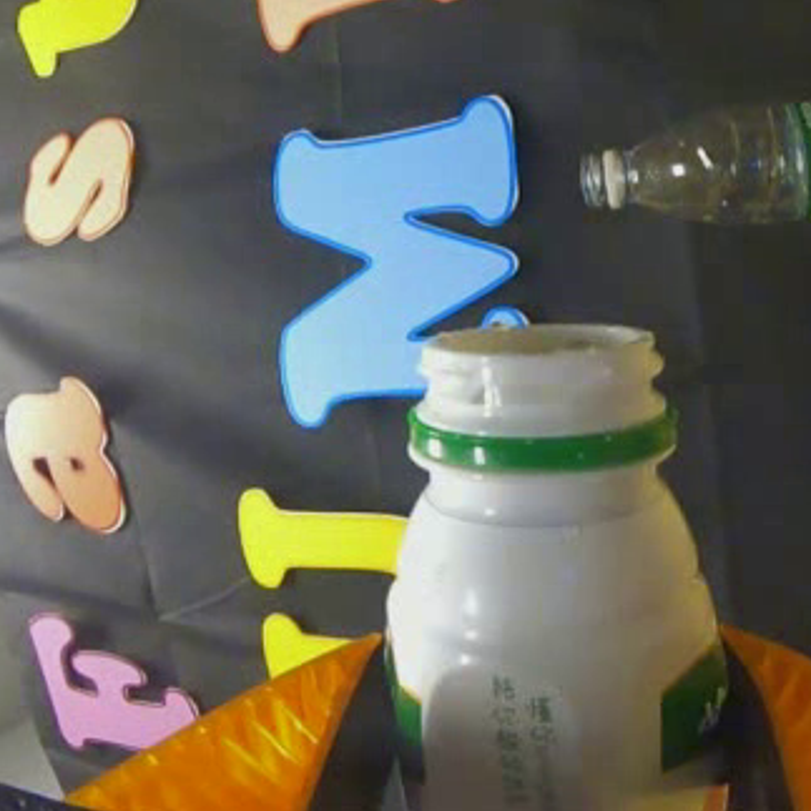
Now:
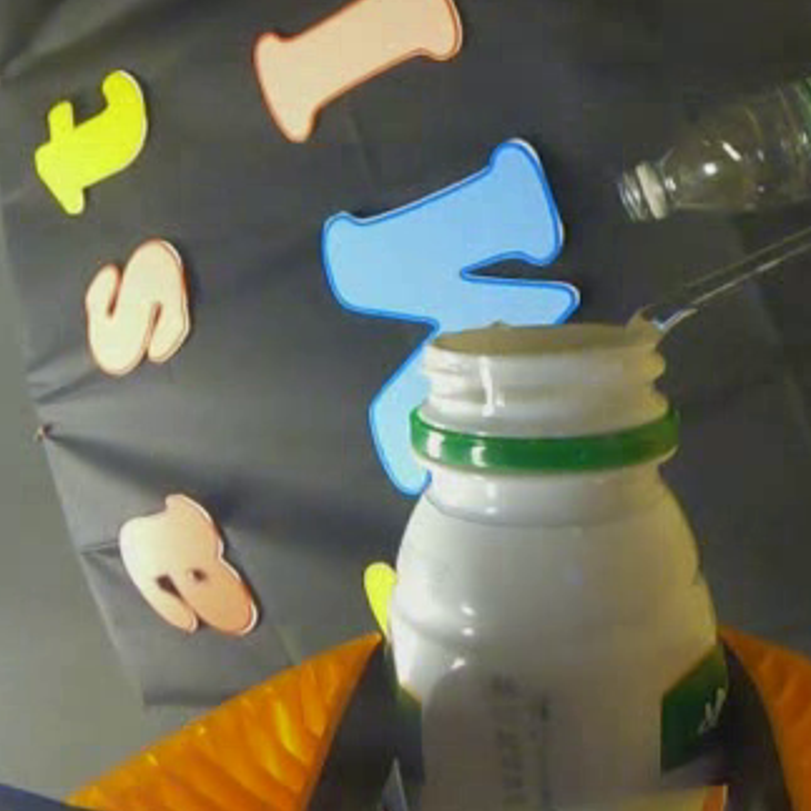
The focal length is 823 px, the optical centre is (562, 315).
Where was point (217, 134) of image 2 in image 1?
[202, 27]
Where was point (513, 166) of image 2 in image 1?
[484, 122]
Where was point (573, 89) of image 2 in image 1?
[562, 58]
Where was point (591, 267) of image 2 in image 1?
[535, 238]
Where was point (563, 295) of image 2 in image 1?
[502, 260]
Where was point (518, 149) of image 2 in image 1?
[494, 106]
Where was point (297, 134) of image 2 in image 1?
[280, 43]
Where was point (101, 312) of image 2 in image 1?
[43, 179]
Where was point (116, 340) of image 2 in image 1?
[51, 210]
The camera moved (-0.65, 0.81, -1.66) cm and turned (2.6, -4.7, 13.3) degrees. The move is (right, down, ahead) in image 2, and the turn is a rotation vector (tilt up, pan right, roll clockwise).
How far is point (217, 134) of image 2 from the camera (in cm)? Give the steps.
Same point in image 1: (202, 27)
Lens distortion: too large to triangulate
Depth by eye: about 93.7 cm
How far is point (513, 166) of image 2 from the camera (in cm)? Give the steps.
Same point in image 1: (484, 122)
Lens distortion: too large to triangulate
Depth by eye: about 82.9 cm
